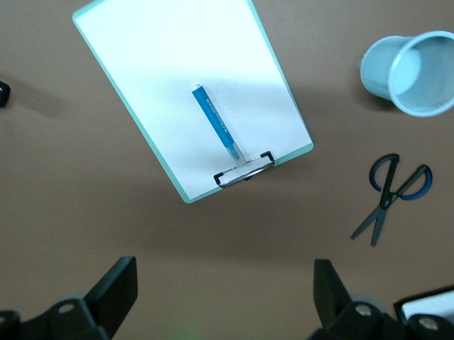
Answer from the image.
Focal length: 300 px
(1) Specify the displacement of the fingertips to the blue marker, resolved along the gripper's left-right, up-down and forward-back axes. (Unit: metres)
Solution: 0.030 meters left, then 0.074 meters up, then 0.274 meters forward.
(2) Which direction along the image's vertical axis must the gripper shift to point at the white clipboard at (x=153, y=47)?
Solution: Up.
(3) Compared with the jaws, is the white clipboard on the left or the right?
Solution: Left.
